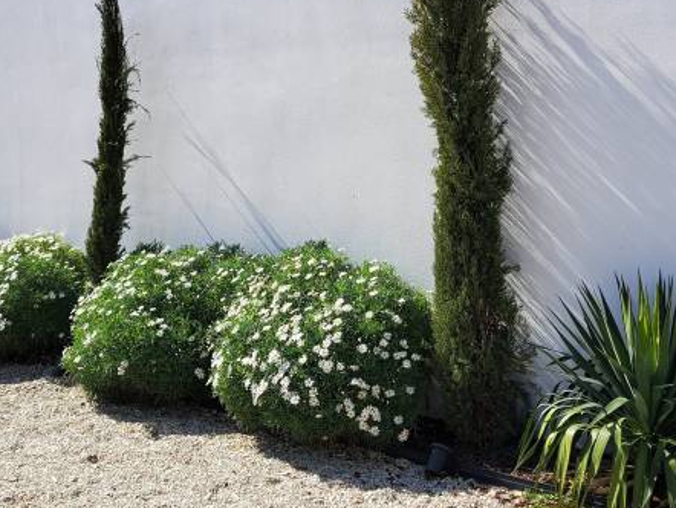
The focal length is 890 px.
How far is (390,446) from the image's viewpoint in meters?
4.72

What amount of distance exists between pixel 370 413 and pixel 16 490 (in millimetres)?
1684

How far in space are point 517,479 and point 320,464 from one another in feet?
3.18

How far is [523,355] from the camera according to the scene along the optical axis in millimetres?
4642

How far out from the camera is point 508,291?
4.60m

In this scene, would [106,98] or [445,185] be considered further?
[106,98]

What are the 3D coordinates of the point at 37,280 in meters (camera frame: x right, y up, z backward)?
(-2.17, -0.19, -6.53)

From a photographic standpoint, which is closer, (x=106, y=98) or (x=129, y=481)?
(x=129, y=481)

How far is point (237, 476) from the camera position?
4369 millimetres

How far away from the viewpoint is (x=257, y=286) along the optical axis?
523cm

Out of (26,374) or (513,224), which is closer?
(513,224)

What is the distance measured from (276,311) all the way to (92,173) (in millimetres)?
3008

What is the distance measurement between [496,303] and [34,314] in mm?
3494

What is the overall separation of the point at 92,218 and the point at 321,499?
343 cm

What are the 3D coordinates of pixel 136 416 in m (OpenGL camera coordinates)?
(-1.18, -0.95, -5.35)

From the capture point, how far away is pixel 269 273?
5447 mm

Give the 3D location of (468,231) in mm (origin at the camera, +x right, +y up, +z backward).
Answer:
(663, 113, -4502)

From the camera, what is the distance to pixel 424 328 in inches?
190

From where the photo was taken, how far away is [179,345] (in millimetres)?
5314

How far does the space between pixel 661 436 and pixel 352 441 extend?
63.4 inches

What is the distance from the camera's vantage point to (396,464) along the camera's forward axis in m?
4.56
